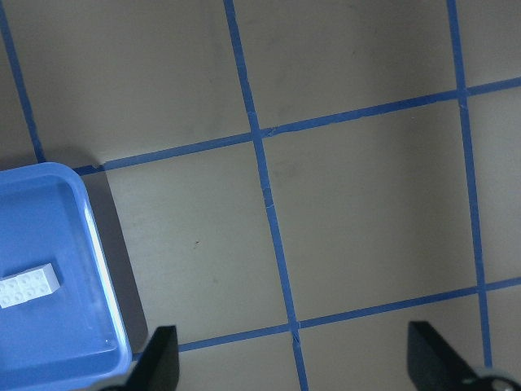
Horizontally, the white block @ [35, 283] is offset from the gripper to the left.
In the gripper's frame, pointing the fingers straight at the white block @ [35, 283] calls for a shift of 27.2 centimeters left and 7.2 centimeters down.
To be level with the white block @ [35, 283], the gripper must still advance 26.4 centimeters.
